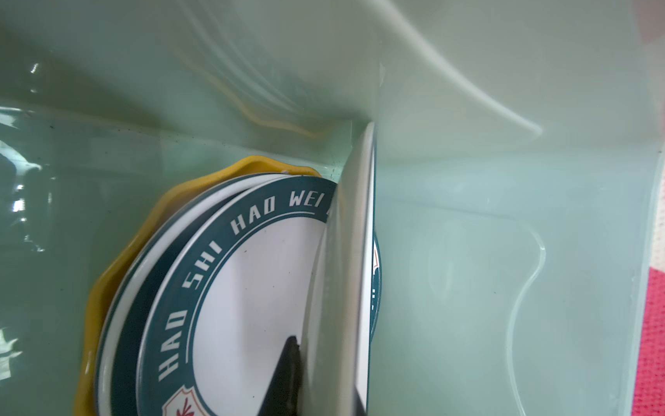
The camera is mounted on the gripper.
Operator: Taking depth into account, what's the distance between the teal-rimmed lettered plate at (258, 273) and the bin wall at (469, 254)? Tell me briefly.
Robot: It's about 15.3 centimeters.
Operator: Figure out whether the bin wall at (469, 254) or the teal-rimmed lettered plate at (258, 273) is nearer the camera. Tell me briefly.
Robot: That would be the teal-rimmed lettered plate.
Operator: Estimate the distance from the camera to the spot at pixel (467, 402). Tell me briefly.
Robot: 20.2 centimeters from the camera.
Operator: Find the depth of the spot at pixel (621, 388). Tell me briefly.
Robot: It's roughly 16.0 centimeters from the lens.
Operator: Distance of the spot at pixel (312, 199) from camera < 7 centimeters?
Robot: no
Operator: Tell me how far into the scene the spot at pixel (172, 367) sits, measured from the camera. Tell me briefly.
Robot: Close to 11.1 centimeters.
